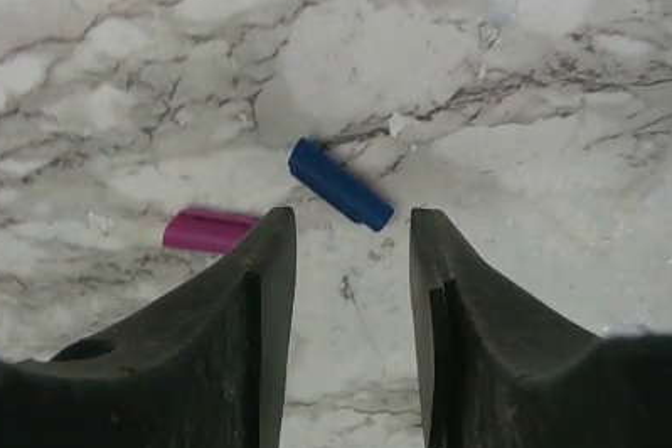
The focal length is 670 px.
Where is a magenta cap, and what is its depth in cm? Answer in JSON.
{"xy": [199, 228], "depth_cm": 24.1}
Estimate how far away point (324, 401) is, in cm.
26.0
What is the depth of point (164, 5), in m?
0.234
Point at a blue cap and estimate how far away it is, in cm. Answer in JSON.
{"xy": [315, 169], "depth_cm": 23.0}
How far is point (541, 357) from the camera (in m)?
0.069
